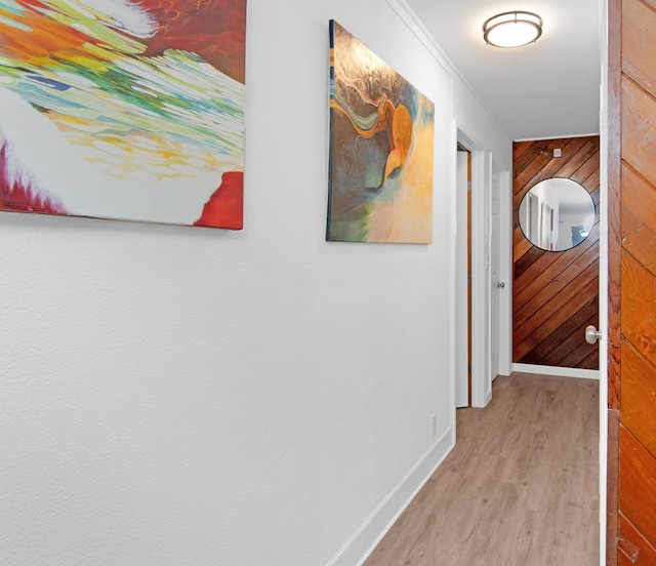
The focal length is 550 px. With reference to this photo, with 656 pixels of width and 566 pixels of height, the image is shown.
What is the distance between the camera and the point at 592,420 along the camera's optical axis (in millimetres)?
3992

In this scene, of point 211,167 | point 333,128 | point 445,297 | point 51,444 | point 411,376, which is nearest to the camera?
point 51,444

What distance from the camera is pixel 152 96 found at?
1.16 m

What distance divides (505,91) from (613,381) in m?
3.05

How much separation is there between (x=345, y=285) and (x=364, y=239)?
0.21m

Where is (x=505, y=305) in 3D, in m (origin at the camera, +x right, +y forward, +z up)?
(1.74, 5.43, -0.22)

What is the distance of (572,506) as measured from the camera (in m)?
2.70

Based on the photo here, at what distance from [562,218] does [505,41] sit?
2.93m

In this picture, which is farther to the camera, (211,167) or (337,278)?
(337,278)

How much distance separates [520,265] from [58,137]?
518 cm

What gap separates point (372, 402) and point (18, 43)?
5.91 feet

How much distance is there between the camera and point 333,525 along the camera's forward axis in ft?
6.57

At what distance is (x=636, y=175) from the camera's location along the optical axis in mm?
1344

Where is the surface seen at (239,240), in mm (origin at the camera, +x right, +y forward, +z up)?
(-238, 1491, 114)

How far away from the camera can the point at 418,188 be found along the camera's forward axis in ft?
8.95

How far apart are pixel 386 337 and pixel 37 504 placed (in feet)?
5.49

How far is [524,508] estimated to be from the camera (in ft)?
8.80

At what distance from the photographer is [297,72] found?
68.9 inches

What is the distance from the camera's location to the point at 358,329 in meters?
2.18

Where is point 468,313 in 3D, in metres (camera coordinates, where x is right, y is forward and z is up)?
(1.14, 4.47, -0.24)

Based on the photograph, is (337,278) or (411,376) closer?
(337,278)

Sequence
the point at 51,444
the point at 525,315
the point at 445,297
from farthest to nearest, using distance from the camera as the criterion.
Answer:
the point at 525,315 > the point at 445,297 > the point at 51,444

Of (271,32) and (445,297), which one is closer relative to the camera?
(271,32)
